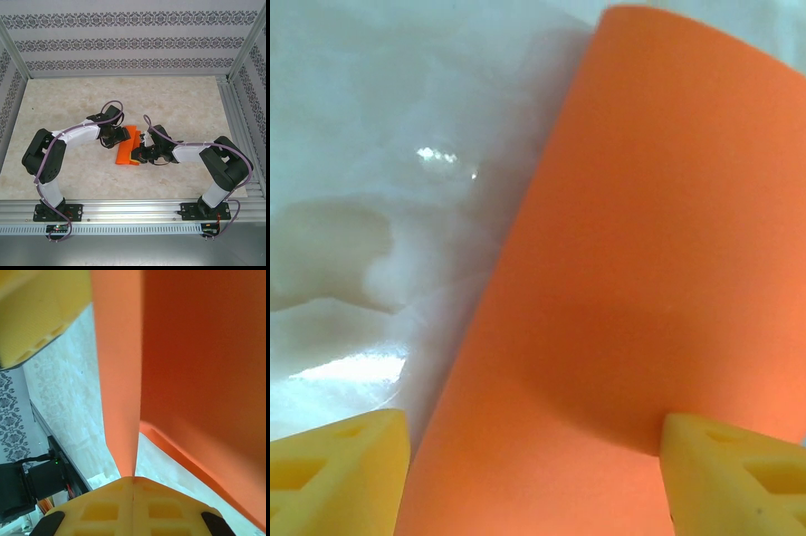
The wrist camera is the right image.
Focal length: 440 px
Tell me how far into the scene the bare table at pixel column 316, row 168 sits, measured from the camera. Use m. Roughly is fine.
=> 0.09 m
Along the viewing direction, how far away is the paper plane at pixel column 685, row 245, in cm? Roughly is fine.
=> 8 cm
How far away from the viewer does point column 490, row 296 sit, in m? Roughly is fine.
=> 0.10 m
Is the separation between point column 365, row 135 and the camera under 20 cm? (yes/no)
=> yes
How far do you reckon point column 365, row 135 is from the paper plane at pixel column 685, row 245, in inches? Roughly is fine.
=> 3 in
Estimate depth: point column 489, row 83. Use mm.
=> 100 mm
